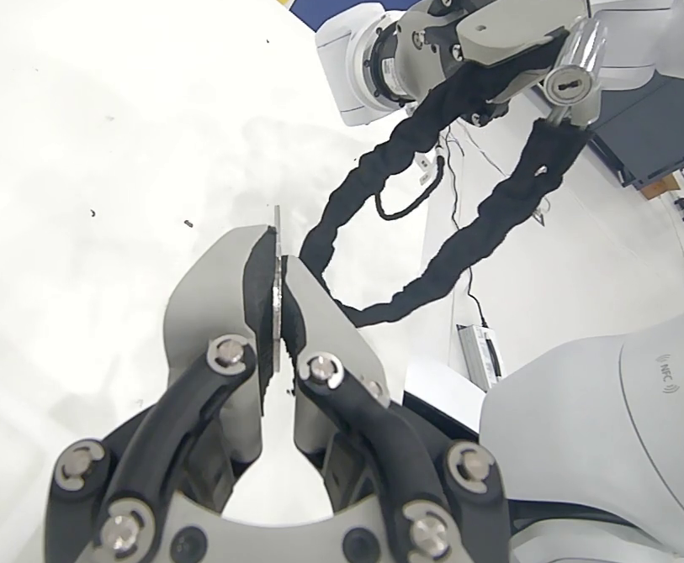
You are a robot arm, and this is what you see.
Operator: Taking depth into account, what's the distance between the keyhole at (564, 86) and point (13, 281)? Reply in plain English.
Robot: ~352 millimeters
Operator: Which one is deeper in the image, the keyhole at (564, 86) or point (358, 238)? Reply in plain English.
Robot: Point (358, 238), it's more distant.
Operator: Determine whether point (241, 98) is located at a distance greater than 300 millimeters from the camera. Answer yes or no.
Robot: yes
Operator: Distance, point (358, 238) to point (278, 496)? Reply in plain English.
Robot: About 315 millimeters apart.
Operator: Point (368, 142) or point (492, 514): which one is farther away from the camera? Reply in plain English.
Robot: point (368, 142)
